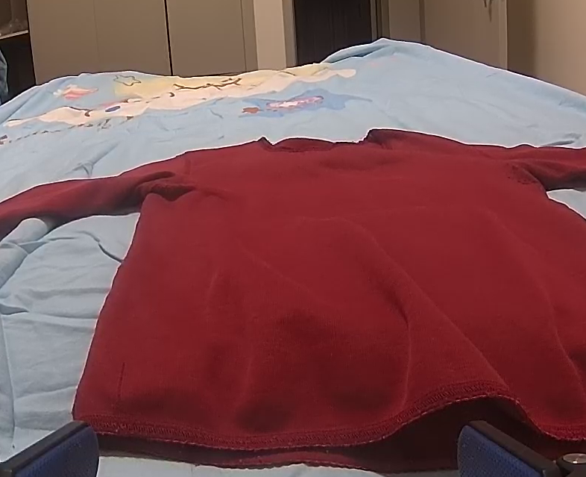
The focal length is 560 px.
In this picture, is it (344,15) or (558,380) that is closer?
(558,380)

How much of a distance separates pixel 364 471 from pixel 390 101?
877 millimetres

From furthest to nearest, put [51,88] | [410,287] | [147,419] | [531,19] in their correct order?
[531,19] > [51,88] > [410,287] > [147,419]

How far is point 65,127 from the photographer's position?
123.6 centimetres

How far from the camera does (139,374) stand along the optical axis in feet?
0.95

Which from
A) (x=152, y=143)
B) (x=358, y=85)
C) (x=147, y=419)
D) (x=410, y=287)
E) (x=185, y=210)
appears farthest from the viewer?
(x=358, y=85)

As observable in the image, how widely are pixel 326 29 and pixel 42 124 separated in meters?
3.64

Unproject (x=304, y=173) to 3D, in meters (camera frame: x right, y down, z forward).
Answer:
(0.013, -0.070, 0.602)

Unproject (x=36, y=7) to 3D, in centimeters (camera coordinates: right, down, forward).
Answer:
(-150.8, -141.3, 289.4)

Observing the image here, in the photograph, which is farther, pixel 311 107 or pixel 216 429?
pixel 311 107

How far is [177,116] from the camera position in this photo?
43.93 inches

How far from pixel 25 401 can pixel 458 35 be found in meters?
2.90

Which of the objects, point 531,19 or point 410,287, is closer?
point 410,287

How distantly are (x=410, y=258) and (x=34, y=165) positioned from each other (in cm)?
66.7

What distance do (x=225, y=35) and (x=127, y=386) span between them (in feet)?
10.06

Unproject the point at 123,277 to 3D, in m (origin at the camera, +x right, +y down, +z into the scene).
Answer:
(-0.117, 0.026, 0.373)

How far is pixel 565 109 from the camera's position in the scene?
0.93 metres

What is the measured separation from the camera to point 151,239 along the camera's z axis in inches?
17.85

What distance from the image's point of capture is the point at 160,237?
457 mm

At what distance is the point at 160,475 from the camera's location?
253 millimetres

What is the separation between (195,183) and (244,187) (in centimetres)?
5.6

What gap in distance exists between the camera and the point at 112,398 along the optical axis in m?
0.28

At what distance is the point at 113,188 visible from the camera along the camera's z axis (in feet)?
1.82
